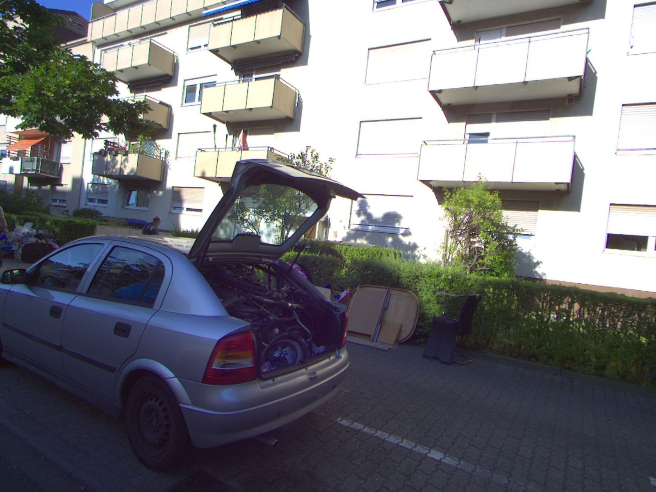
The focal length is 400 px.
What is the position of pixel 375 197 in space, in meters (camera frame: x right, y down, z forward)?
(1.79, -1.73, 15.31)

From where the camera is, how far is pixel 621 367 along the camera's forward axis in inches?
221

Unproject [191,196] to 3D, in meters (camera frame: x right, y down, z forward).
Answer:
(-6.91, -2.39, 20.48)

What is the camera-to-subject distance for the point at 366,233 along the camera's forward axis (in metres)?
15.3

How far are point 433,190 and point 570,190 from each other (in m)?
4.03

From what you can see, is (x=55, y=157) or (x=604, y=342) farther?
(x=55, y=157)

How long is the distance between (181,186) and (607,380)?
19582 mm

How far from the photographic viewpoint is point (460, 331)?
18.6 ft

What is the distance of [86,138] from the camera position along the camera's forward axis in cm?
803

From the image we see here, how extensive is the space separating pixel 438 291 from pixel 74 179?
27.3 metres

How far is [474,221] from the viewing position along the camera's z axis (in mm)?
9347

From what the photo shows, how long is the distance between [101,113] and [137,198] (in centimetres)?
1877

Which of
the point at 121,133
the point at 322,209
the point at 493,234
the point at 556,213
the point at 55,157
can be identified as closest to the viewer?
the point at 322,209

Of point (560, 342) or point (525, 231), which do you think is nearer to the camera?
point (560, 342)

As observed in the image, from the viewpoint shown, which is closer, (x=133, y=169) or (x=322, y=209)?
(x=322, y=209)

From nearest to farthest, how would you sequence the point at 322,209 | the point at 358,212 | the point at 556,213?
the point at 322,209
the point at 556,213
the point at 358,212

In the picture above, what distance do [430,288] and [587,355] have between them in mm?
2240

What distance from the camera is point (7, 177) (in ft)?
98.3

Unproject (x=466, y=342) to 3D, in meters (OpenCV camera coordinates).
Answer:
(2.14, 1.45, 6.27)

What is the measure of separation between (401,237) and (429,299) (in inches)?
330

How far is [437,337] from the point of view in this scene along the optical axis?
5.82 m

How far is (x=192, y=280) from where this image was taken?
8.63ft

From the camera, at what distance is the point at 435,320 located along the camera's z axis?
6.28 m
